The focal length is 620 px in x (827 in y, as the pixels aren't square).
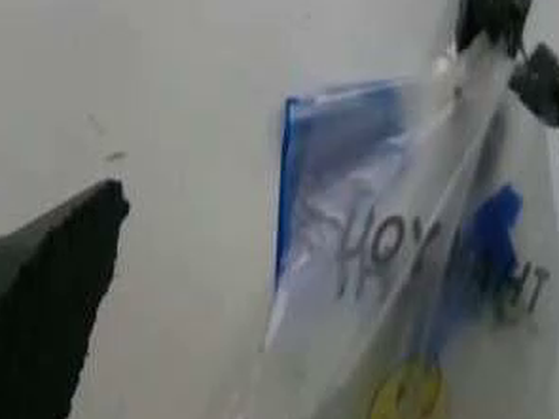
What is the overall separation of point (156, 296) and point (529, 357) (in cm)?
31.3

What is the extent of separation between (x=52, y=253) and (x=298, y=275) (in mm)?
354

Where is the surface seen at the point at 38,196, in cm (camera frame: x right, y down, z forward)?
(-15.8, -0.6, 41.2)

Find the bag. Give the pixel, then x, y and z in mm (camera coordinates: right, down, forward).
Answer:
[412,391], at (102, 105, 469)

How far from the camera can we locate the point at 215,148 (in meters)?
0.436

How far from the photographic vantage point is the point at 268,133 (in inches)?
17.46

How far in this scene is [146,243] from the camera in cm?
43.5

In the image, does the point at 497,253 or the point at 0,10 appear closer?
the point at 0,10

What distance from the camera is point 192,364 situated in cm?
45.9

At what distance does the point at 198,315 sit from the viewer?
45.3 centimetres

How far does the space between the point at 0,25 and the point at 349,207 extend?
0.806 feet

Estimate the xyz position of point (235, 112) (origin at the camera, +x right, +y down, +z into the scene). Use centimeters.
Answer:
(-3.0, -5.1, 43.5)

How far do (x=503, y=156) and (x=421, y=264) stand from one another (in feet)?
0.331

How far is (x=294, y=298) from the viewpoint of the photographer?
0.451 metres

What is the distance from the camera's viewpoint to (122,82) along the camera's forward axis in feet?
1.356

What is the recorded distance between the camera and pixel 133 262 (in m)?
0.435
